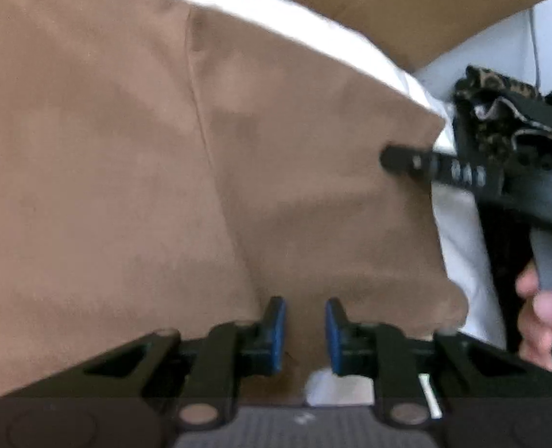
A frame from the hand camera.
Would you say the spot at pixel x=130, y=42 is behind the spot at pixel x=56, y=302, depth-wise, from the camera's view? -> yes
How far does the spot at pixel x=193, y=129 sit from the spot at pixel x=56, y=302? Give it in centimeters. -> about 9.9cm
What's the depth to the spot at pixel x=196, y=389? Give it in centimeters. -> about 7.1cm
